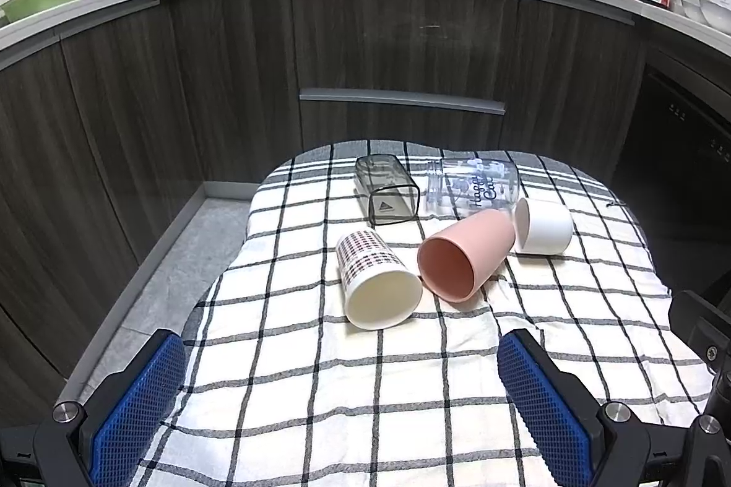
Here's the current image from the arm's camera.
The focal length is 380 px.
The cup near 381,289 is approximately 6.4 centimeters in width.
At full length, the cup near 381,289 measures close to 9.7 centimeters.
Measured in 3D, the distance from the cup near 381,289 to the cloth near 322,462 is 16.0 centimeters.
